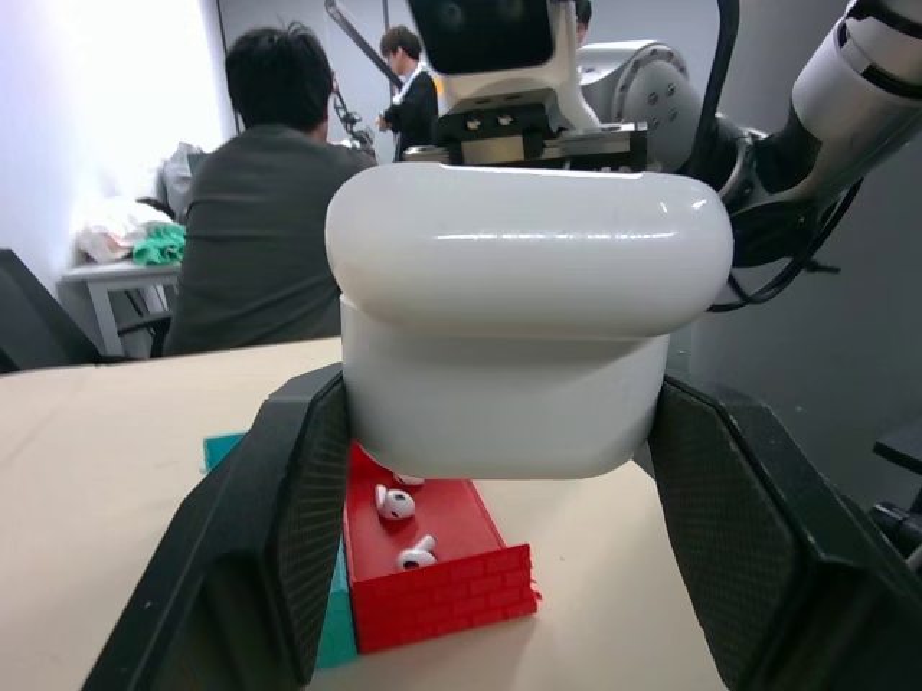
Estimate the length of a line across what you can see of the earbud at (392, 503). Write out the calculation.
True span ≈ 2.2 cm
Opposite edges: (376, 503), (414, 503)
Span in the image = 414 − 376 = 38 px
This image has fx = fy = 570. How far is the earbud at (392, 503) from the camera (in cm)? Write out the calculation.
Distance from the camera = focal length × true span / span in the image = 570 × 2.2 / 38 = 33.0 cm
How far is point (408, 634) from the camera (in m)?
0.247
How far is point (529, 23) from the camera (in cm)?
17.0
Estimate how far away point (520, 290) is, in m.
0.074
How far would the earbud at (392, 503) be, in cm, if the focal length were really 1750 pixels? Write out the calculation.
Distance from the camera = focal length × true span / span in the image = 1750 × 2.2 / 38 = 101.3 cm
